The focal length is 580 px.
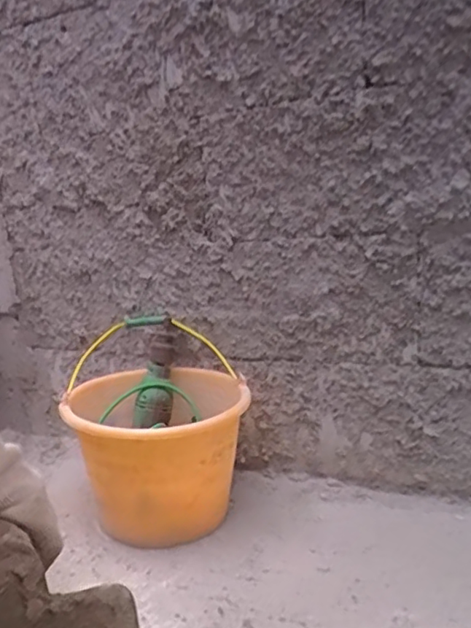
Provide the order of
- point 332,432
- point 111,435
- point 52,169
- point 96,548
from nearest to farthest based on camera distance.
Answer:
1. point 111,435
2. point 96,548
3. point 332,432
4. point 52,169

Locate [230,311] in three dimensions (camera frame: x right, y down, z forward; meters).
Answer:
(-0.009, -0.004, 0.965)

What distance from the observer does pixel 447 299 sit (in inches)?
31.70

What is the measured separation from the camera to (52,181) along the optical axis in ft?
3.52

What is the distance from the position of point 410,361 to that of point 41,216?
0.71 metres

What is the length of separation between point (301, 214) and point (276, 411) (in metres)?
0.32

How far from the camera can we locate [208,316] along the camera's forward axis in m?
0.98

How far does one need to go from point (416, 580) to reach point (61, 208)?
0.84 meters

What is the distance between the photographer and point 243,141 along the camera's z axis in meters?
0.90

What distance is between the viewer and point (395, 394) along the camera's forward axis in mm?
870

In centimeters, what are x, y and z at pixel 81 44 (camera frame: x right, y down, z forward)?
(-26.2, -45.7, 100.2)

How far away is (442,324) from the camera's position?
0.82 m

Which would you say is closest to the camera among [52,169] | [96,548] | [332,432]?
[96,548]

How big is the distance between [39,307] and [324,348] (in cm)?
58.3

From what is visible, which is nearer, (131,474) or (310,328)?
(131,474)

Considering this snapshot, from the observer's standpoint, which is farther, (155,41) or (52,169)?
(52,169)

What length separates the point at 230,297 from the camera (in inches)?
37.86

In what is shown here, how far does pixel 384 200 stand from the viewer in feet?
2.67

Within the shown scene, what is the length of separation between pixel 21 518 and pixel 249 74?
697mm

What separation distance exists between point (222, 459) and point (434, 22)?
0.64m

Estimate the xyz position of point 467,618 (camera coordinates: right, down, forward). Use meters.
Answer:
(0.264, 0.346, 0.660)

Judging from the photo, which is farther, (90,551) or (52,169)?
(52,169)

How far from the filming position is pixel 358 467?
36.51 inches
